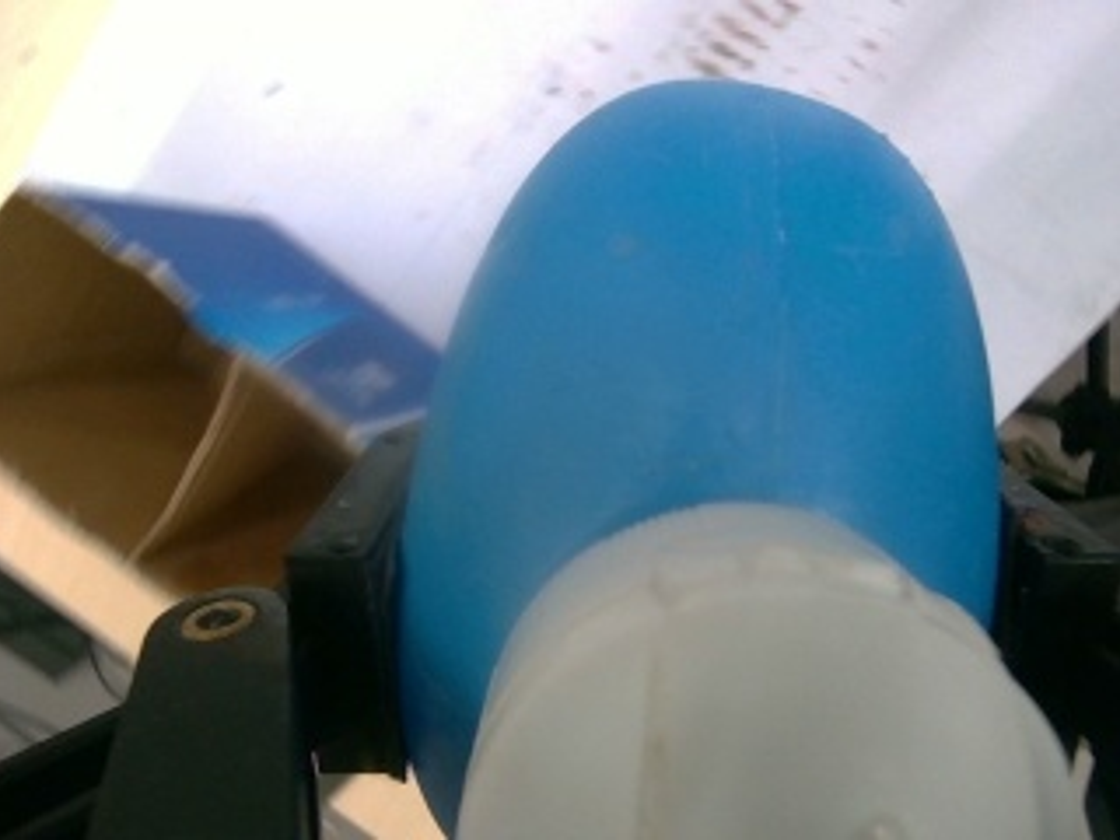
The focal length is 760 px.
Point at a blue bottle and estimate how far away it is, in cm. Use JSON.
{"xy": [719, 348], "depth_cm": 7.4}
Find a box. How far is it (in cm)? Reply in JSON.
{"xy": [162, 365], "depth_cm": 41.4}
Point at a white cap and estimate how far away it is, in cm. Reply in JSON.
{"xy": [750, 691], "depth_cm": 5.0}
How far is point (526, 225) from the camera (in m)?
0.085
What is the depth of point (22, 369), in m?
0.321
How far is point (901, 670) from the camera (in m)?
0.051
